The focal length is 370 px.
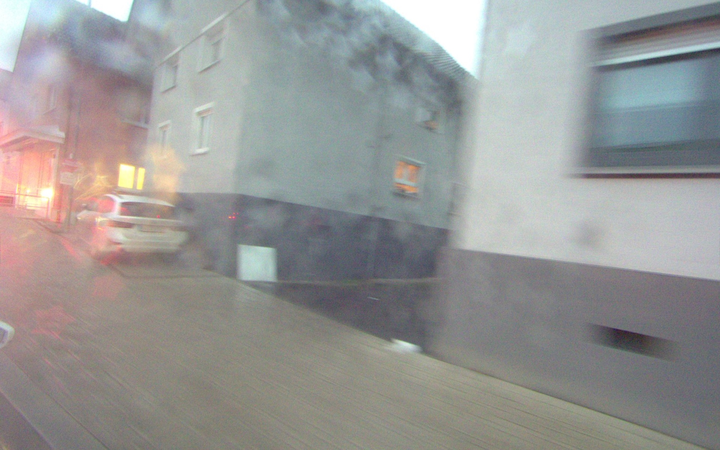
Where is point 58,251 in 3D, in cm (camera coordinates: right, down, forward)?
(-708, 37, 866)

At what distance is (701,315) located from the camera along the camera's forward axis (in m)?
2.97

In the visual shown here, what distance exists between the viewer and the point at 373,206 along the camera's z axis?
11.6 meters

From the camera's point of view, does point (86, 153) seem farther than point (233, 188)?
Yes

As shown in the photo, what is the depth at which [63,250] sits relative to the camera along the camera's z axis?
29.2ft

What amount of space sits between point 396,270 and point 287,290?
4.40 m

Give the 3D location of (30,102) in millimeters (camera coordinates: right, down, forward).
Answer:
(-18543, -7114, 20695)

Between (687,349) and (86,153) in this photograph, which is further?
(86,153)

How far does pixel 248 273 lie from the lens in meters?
8.48

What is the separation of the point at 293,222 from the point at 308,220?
49 cm

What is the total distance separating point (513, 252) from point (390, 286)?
7.34 metres

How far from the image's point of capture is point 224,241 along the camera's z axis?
28.0 ft

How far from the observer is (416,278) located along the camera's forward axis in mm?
13186

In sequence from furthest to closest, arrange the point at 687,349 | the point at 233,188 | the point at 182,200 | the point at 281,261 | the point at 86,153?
the point at 86,153 > the point at 182,200 > the point at 281,261 > the point at 233,188 > the point at 687,349

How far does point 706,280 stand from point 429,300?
607cm

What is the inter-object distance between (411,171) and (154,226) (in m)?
8.43

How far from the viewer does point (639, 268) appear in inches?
131

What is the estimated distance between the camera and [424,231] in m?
13.4

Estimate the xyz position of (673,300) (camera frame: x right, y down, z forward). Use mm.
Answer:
(2615, 526, 3103)

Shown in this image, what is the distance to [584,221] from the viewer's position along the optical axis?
11.9 ft

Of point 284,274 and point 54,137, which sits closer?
point 284,274

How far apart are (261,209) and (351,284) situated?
10.9 feet

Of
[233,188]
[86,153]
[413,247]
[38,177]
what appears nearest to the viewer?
[233,188]
